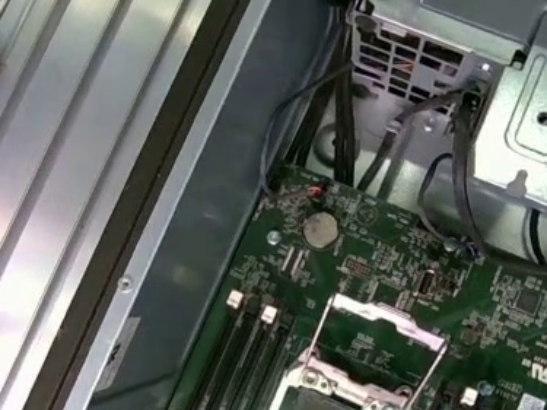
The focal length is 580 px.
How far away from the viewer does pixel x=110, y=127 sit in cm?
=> Approx. 38.7 cm.
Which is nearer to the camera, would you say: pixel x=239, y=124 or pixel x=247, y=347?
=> Pixel x=239, y=124.
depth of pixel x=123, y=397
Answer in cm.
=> Approx. 25.2 cm.
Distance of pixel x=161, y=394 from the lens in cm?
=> Approx. 30.6 cm.
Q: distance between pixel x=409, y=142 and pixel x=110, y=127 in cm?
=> Approx. 19.2 cm.
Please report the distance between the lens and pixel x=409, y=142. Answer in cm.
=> Approx. 34.9 cm.
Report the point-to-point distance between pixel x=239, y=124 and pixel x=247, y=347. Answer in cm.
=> Approx. 13.4 cm.
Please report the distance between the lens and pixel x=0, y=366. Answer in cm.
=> Approx. 37.1 cm.
